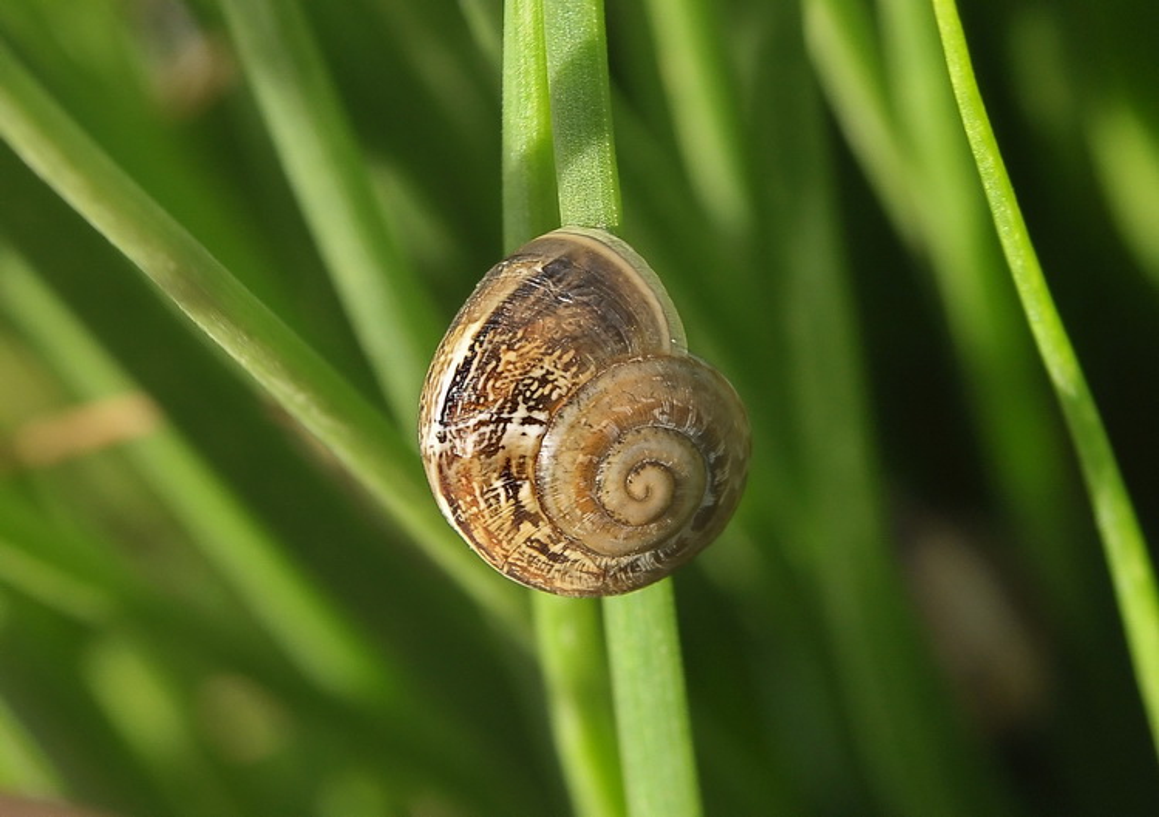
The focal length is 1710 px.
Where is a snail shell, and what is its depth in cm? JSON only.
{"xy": [580, 422], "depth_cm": 7.1}
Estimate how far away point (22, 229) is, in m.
0.083
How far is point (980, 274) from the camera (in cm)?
7.9
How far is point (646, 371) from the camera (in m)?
0.072
